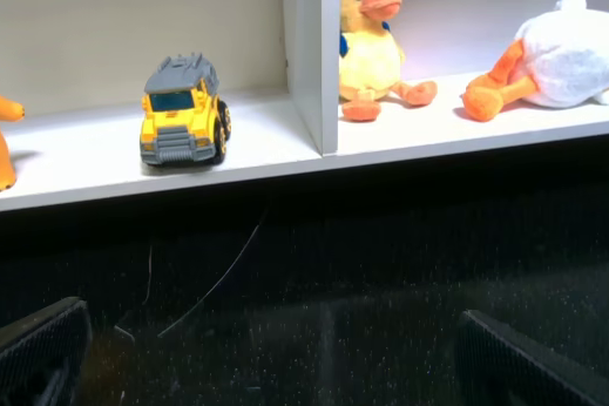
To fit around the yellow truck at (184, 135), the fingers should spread 6.8 cm.
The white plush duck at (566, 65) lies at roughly 29.5 cm from the camera.
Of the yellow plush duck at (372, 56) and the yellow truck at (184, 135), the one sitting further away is the yellow plush duck.
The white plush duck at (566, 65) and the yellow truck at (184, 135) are 30.1 cm apart.
